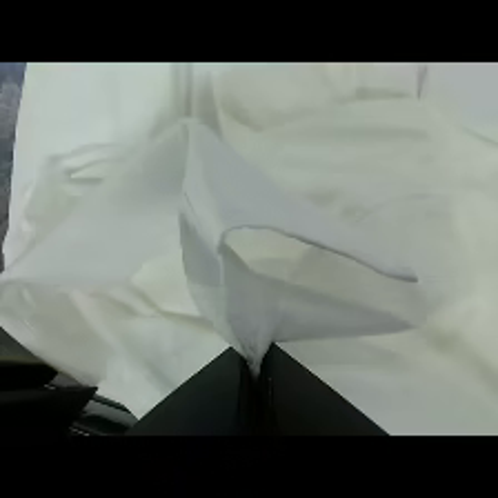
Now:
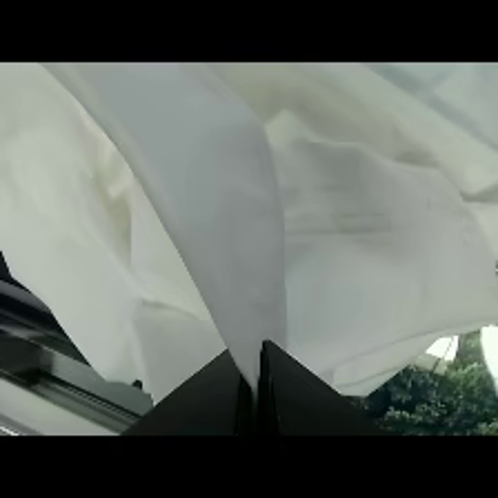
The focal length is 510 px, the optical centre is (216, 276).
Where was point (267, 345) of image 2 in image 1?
on the gripper
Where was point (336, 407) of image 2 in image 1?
on the gripper
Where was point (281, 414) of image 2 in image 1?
on the gripper
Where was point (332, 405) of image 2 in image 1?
on the gripper
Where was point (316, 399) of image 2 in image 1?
on the gripper
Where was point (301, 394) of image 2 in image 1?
on the gripper
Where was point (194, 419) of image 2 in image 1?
on the gripper
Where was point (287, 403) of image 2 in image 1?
on the gripper
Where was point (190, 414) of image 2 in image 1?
on the gripper
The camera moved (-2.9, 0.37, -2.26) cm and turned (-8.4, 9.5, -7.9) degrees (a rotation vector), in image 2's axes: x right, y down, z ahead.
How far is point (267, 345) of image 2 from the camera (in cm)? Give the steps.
In image 1: it moves with the camera, so can't triangulate
Estimated depth ≈ 15.7 cm
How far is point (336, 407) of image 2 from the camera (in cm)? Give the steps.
In image 1: it moves with the camera, so can't triangulate
Estimated depth ≈ 11.3 cm
